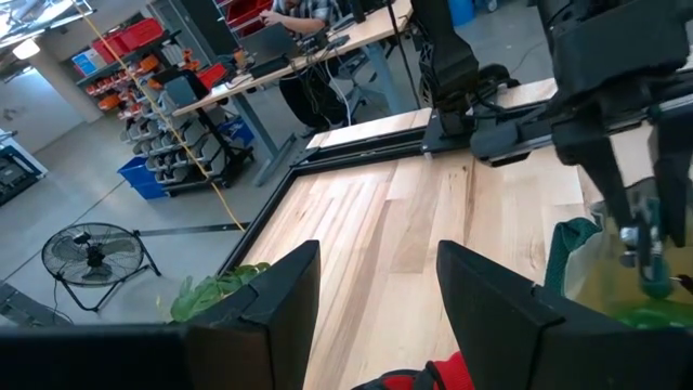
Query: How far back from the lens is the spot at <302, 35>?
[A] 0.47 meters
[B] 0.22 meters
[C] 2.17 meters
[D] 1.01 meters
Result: [C] 2.17 meters
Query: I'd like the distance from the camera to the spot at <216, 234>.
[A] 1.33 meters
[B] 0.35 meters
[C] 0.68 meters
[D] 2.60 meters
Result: [D] 2.60 meters
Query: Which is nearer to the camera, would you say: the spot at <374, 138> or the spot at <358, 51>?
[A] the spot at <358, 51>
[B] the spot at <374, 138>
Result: [B] the spot at <374, 138>
